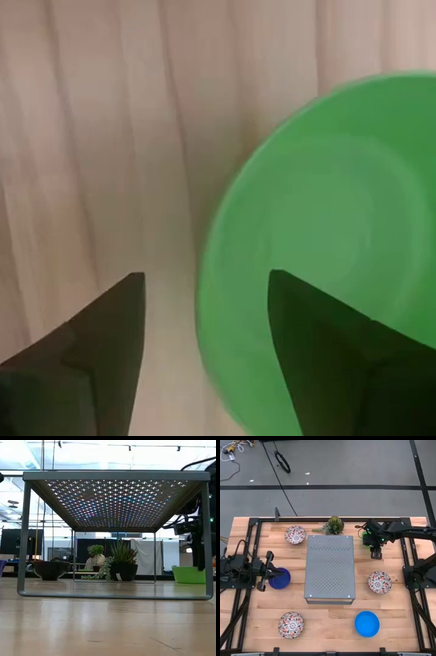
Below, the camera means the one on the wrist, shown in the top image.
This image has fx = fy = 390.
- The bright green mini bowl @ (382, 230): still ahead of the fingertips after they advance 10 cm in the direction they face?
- No
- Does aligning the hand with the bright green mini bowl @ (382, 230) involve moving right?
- Yes
